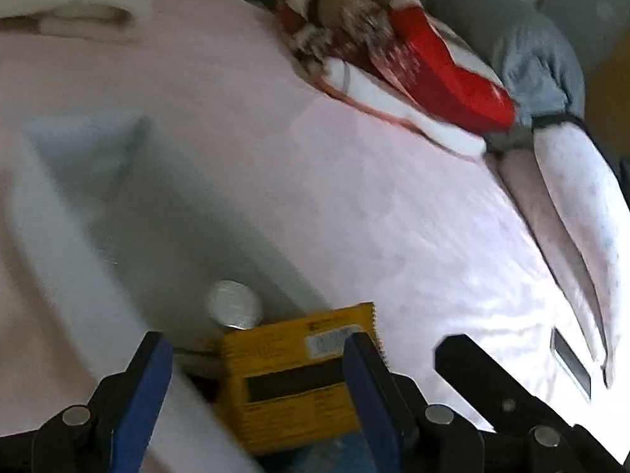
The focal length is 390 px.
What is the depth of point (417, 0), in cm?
54.9
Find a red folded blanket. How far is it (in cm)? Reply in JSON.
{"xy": [397, 69], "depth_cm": 58.2}
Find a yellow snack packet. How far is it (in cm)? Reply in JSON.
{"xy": [293, 387], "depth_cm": 17.6}
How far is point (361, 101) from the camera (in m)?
0.659
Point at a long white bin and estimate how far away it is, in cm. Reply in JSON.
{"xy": [76, 270], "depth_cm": 17.1}
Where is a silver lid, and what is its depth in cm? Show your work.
Position in the image: (233, 305)
Opposite edges: (206, 305), (262, 305)
Apparent span = 262 − 206 = 56 px
Real span ≈ 3.2 cm
Distance from the camera = focal length × real span ÷ apparent span = 390 × 3.2 ÷ 56 = 22.3 cm
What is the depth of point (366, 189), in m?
0.514
